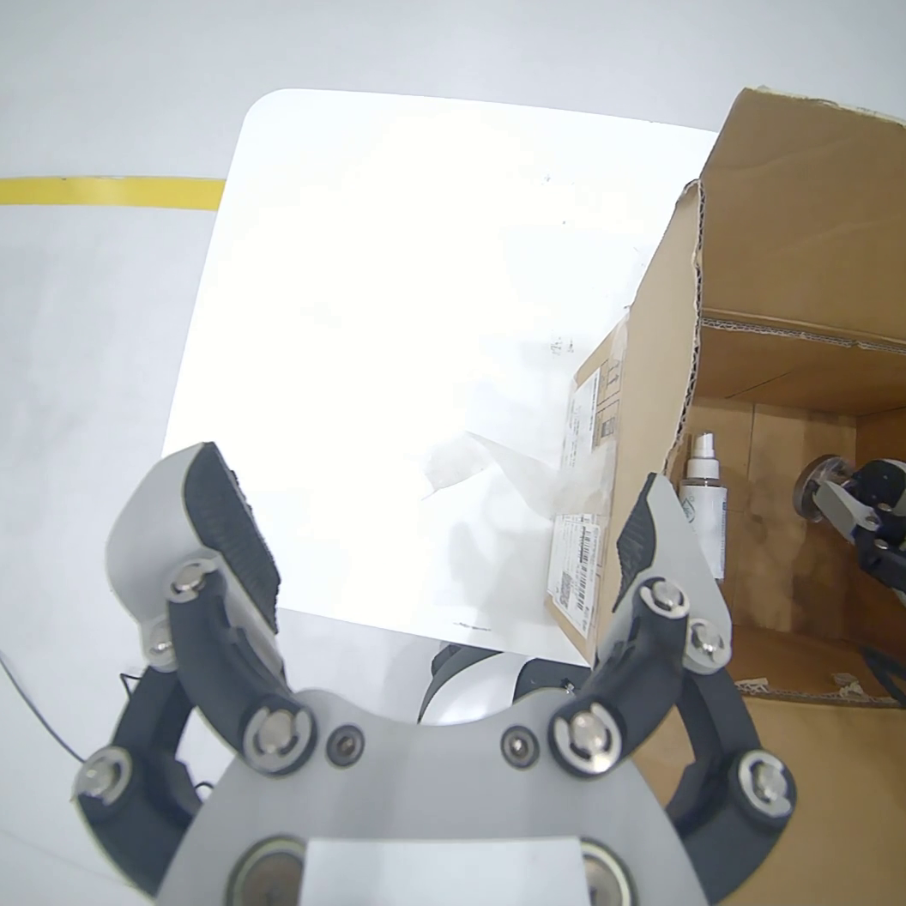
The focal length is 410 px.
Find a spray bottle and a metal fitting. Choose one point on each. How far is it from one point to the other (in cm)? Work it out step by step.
Spray bottle: at (706, 508), depth ≈ 36.3 cm
Metal fitting: at (812, 483), depth ≈ 30.8 cm
Difference in the image plane ≈ 5.8 cm
Depth difference = 36.3 − 30.8 = 5.5 cm
Total distance = √(difference in the image plane² + depth difference²) = √(5.8² + 5.5²) = 8.0 cm
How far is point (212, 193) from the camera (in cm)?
115.1
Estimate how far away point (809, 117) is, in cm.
15.7
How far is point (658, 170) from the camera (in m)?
0.43
